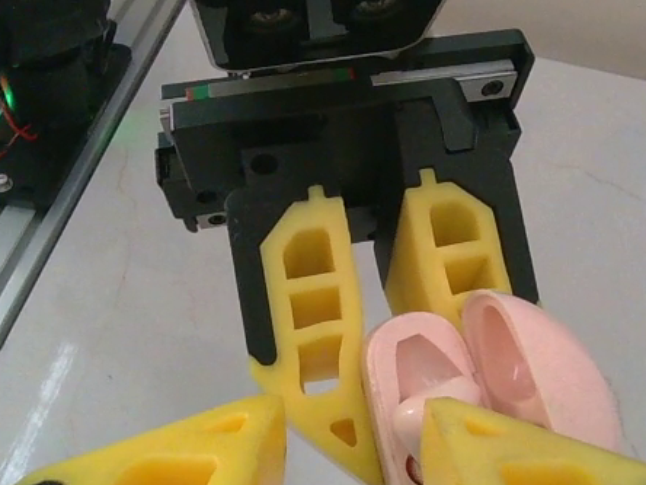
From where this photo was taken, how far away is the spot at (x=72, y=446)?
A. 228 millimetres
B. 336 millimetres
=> B.
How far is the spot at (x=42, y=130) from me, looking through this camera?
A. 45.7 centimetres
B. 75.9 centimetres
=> A.
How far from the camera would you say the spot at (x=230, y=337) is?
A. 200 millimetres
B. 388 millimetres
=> B.
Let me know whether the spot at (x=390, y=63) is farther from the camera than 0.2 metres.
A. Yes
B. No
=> B.
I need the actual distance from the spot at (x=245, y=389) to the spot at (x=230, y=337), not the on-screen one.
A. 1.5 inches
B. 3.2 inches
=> A.
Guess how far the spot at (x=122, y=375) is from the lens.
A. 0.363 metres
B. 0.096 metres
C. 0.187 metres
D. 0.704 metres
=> A.
